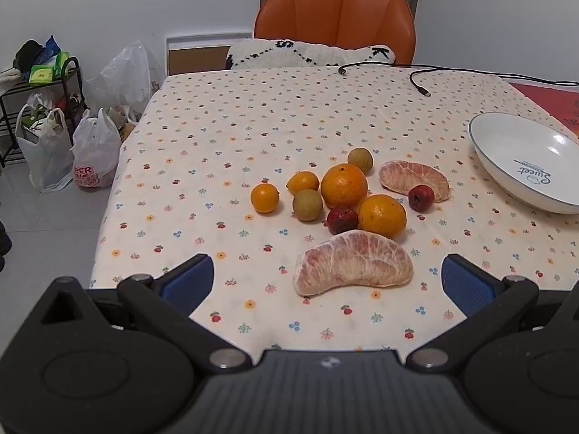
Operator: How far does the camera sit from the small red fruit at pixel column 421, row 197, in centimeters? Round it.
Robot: Approx. 31 centimeters.
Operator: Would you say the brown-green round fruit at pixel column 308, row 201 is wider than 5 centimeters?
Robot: No.
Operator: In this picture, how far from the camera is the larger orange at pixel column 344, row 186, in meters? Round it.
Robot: Approx. 0.29 meters.
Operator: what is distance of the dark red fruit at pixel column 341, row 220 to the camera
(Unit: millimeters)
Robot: Approx. 273 millimeters.
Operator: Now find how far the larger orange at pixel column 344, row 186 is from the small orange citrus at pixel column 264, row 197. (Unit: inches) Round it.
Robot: Approx. 3 inches.
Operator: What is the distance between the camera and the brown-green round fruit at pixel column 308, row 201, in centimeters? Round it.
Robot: Approx. 28 centimeters.
